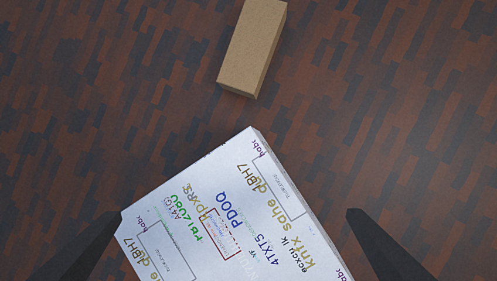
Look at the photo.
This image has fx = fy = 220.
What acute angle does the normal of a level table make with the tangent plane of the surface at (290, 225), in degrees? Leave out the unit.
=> 90
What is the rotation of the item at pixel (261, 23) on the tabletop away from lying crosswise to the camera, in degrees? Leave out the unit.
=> 70
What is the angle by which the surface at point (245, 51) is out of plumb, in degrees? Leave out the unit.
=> 90
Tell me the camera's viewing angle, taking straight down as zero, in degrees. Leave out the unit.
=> 7
